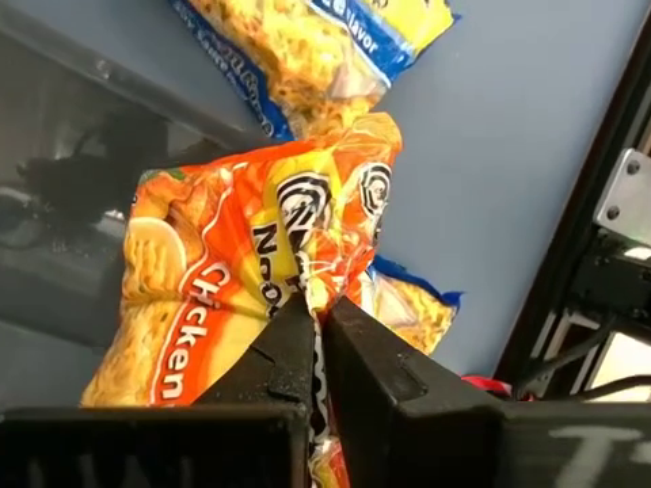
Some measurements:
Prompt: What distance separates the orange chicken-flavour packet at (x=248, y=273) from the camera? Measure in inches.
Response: 4.8

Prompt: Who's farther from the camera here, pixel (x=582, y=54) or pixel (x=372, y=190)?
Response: pixel (x=582, y=54)

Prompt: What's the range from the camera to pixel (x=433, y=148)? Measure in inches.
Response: 10.4

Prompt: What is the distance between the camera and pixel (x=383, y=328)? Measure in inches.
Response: 3.3

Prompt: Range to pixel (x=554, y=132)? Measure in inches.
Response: 11.6

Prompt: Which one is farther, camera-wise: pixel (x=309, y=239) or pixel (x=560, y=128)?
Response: pixel (x=560, y=128)

